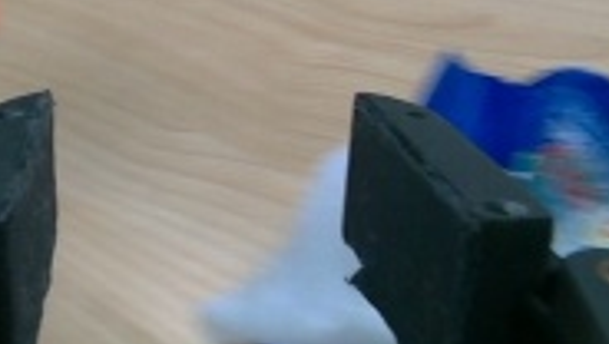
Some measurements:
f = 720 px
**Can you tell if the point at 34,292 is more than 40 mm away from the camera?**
yes

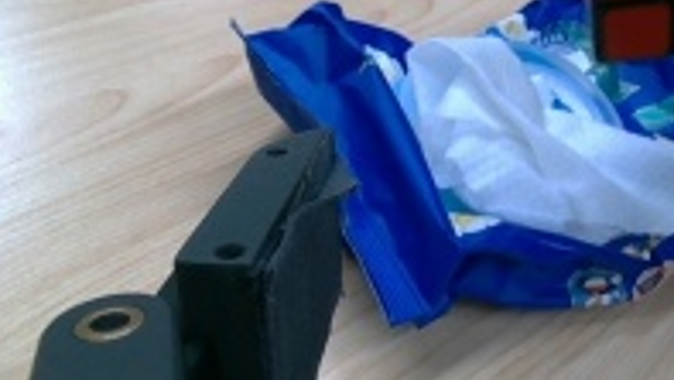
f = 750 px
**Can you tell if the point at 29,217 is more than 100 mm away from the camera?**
yes

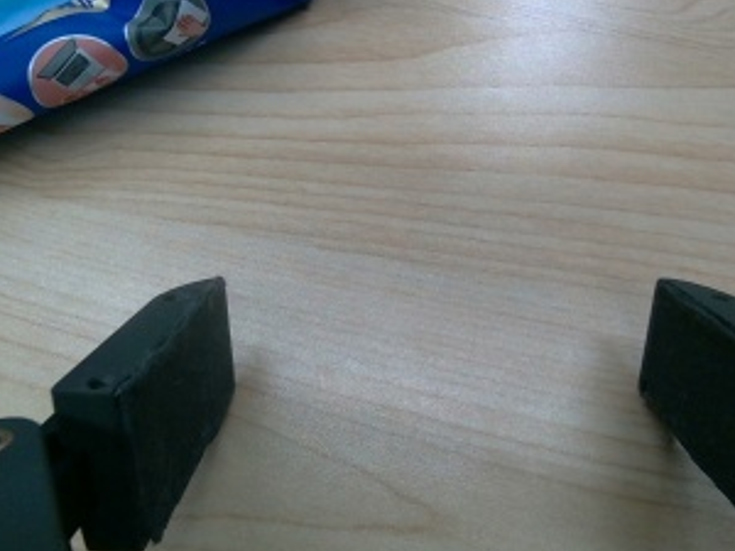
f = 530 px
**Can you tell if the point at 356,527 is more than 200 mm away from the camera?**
no

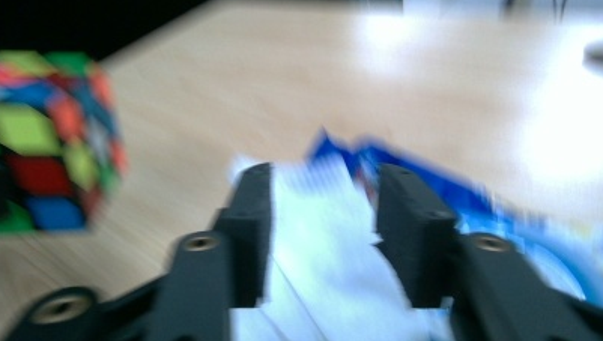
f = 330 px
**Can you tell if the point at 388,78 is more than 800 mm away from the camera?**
no

